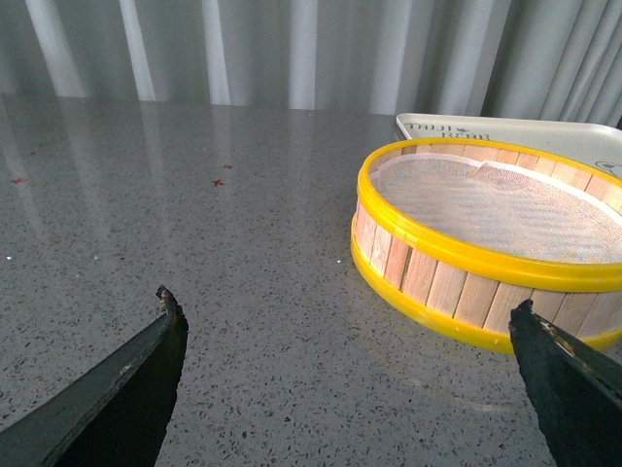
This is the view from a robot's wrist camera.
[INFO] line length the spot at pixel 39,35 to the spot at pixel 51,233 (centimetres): 53
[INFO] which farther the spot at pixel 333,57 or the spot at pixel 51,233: spot at pixel 333,57
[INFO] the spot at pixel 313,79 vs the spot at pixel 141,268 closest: spot at pixel 141,268
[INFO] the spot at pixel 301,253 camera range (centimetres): 32
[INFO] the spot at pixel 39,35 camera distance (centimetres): 65
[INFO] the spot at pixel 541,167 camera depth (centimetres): 37
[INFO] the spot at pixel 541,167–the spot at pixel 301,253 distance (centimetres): 25
